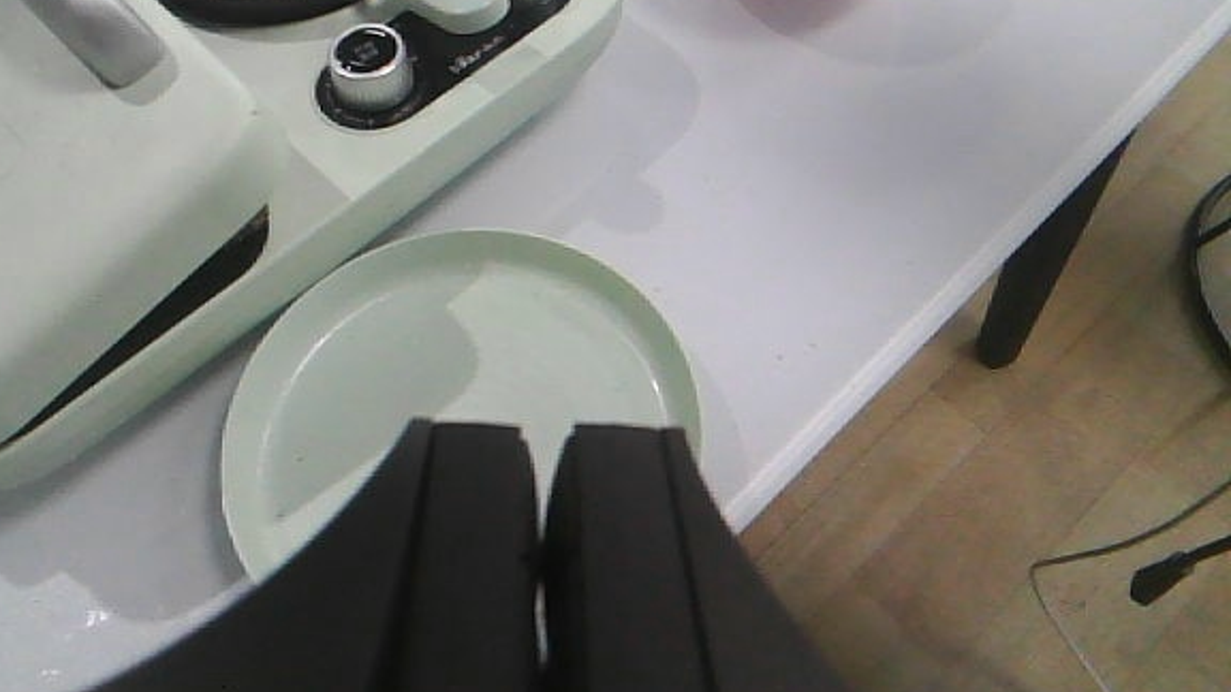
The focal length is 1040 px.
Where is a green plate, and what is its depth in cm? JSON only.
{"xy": [462, 374], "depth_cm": 42.8}
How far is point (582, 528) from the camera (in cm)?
9.3
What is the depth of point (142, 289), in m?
0.36
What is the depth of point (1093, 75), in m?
0.51
